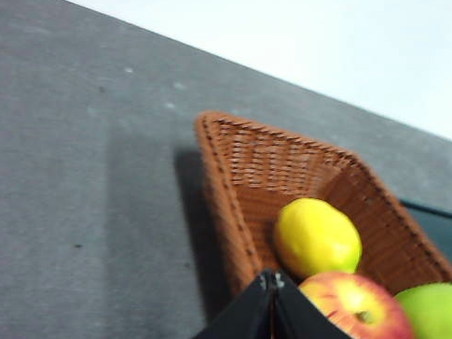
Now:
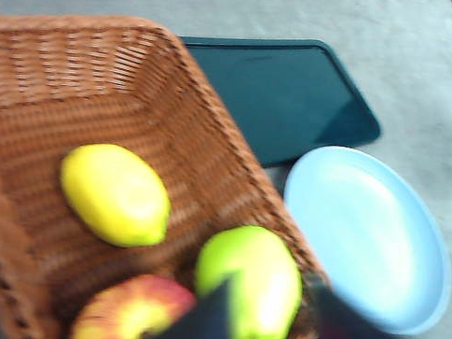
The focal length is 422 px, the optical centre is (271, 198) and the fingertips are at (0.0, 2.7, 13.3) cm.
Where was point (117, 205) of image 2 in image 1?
[325, 233]
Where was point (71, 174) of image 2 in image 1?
[289, 213]
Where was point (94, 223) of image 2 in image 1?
[300, 251]
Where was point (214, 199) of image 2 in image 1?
[391, 283]
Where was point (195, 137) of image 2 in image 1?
[375, 233]
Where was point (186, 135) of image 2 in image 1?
[367, 232]
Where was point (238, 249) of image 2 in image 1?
[436, 291]
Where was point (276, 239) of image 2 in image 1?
out of view
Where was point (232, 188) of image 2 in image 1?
[412, 272]
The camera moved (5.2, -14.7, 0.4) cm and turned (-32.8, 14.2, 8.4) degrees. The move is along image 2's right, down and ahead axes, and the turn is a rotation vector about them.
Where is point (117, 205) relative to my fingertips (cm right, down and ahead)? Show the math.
Same point in image 1: (325, 233)
Lens distortion: small
With the camera's turn undone = (325, 233) rotated by (32.8, -14.2, -8.4) degrees = (202, -29)
Shift in y = -29 - 205 = -234 px
Pixels from centre = -29 - 198 = -227 px
Depth = (focal length × move down - pixels from centre × move ahead) / shift = (422 × (-14.7) - (-227) × 0.4) / (-234) = (-6203.4 - (-90.8)) / (-234) = -6112.6 / (-234) = 26.1 cm
Right of the camera = (x - centre x) × depth / focal length = (117 - 271) × 26.1 / 422 = -9.5 cm
Down from the camera = (y - centre y) × depth / focal length = (205 - 198) × 26.1 / 422 = 0.4 cm
From the fingertips = (right, down, depth) - fingertips = (-9.5, 0.4, 26.1) - (0.0, 2.7, 13.3) = (-9.5, -2.3, 12.8) cm
Would the fingertips close on that exact spot? no
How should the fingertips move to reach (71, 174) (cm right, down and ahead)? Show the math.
Same point in image 1: (289, 213)
Lens distortion: small
With the camera's turn undone = (289, 213) rotated by (32.8, -14.2, -8.4) degrees = (156, -51)
Shift in y = -51 - 174 = -225 px
Pixels from centre = -51 - 198 = -249 px
Depth = (focal length × move down - pixels from centre × move ahead) / shift = (422 × (-14.7) - (-249) × 0.4) / (-225) = (-6203.4 - (-99.6)) / (-225) = -6103.8 / (-225) = 27.1 cm
Right of the camera = (x - centre x) × depth / focal length = (71 - 271) × 27.1 / 422 = -12.8 cm
Down from the camera = (y - centre y) × depth / focal length = (174 - 198) × 27.1 / 422 = -1.5 cm
From the fingertips = (right, down, depth) - fingertips = (-12.8, -1.5, 27.1) - (0.0, 2.7, 13.3) = (-12.8, -4.2, 13.8) cm
Would the fingertips close on that exact spot? no
